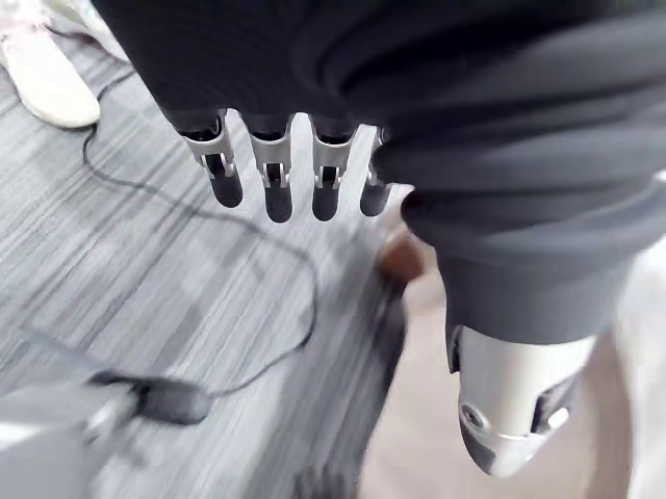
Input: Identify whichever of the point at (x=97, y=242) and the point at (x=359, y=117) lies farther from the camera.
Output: The point at (x=97, y=242)
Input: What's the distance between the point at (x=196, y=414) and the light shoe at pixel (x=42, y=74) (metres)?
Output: About 0.656 m
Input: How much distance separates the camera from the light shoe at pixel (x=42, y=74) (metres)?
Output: About 0.555 m
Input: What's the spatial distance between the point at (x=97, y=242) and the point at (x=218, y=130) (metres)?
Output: About 0.576 m
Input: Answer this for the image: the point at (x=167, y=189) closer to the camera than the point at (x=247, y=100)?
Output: No
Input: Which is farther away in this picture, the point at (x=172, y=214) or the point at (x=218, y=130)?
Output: The point at (x=172, y=214)
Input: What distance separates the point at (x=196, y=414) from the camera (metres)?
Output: About 0.498 m
